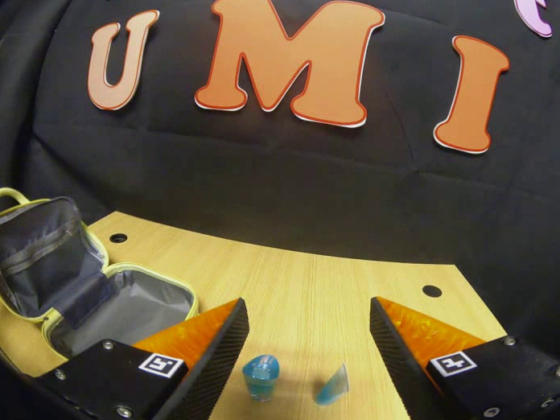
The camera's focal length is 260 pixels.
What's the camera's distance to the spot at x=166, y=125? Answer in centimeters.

~54.9 cm

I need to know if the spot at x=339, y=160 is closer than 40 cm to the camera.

no

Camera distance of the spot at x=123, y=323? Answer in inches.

~14.5 in

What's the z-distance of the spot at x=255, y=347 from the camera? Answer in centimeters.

~39.1 cm

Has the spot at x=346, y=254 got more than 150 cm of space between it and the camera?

no

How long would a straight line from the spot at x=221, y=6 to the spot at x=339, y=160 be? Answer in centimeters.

~48.2 cm

